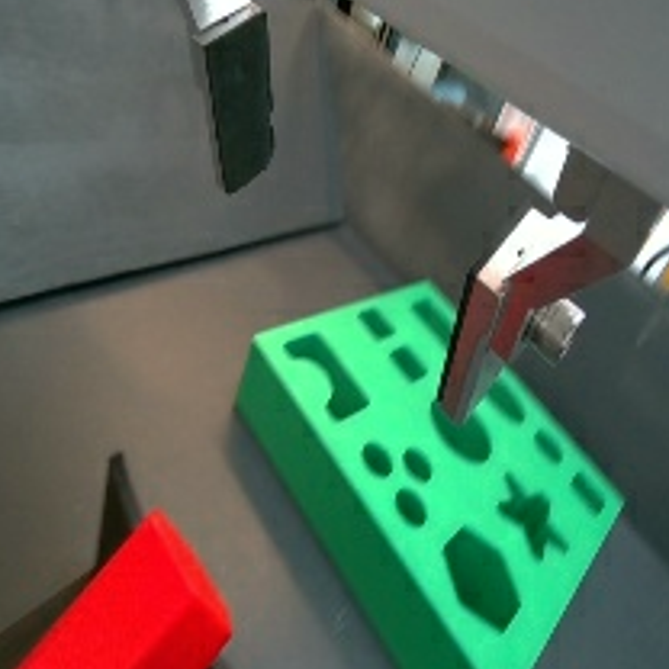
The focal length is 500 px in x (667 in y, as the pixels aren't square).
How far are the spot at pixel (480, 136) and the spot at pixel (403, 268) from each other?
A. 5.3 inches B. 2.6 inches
A
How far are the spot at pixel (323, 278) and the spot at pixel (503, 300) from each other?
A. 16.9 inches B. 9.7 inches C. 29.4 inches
A
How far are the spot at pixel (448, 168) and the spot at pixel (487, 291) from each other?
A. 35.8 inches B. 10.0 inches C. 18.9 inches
C
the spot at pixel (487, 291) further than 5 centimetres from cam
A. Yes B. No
A
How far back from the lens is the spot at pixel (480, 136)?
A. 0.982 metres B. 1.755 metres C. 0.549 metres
C
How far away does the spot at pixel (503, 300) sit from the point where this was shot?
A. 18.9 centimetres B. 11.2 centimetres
B
